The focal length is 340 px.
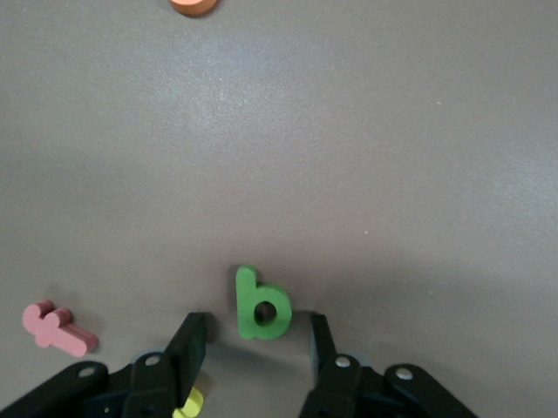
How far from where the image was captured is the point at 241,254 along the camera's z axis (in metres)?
0.16

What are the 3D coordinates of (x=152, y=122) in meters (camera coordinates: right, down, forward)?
(-0.059, -0.040, 0.154)

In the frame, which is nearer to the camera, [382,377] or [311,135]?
[382,377]

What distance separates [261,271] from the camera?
157 millimetres

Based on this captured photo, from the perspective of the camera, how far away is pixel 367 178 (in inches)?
6.02

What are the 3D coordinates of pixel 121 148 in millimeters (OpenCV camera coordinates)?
(-74, -29, 155)

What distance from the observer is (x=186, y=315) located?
0.16 m

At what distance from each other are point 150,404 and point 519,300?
0.520 feet

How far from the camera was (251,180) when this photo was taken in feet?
0.51

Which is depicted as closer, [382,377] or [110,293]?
[382,377]

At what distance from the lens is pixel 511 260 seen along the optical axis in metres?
0.15

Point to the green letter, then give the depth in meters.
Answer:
(260, 306), 0.157 meters

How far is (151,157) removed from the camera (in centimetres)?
15.5

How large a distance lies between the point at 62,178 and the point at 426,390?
17.1 centimetres

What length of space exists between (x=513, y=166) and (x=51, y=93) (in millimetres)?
214

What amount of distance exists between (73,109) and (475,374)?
0.736 feet

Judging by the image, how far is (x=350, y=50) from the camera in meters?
0.15
